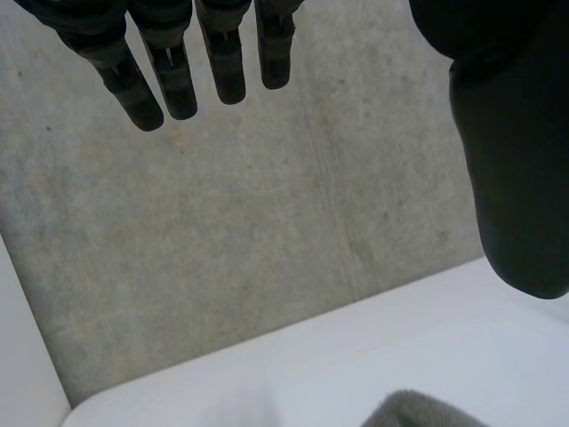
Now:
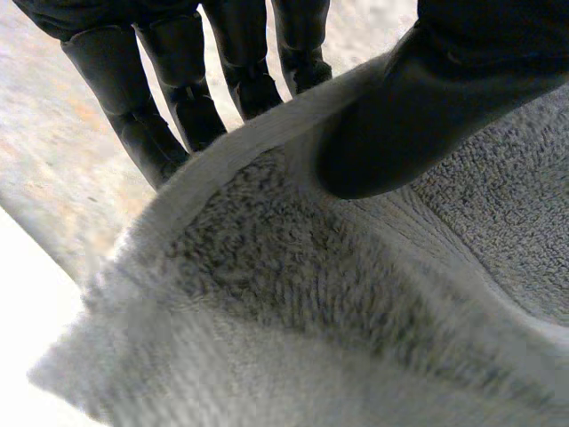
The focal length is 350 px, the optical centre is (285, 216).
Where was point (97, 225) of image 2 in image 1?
[41, 157]
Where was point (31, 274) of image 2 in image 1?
out of view
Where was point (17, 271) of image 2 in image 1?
out of view
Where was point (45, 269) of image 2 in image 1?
out of view
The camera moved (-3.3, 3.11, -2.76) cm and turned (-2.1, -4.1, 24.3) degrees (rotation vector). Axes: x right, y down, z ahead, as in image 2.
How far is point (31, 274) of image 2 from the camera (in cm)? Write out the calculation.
Match in image 1: out of view, so can't triangulate
Estimated depth ≈ 60.4 cm
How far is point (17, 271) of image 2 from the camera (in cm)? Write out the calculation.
Match in image 1: out of view, so can't triangulate
Estimated depth ≈ 59.7 cm
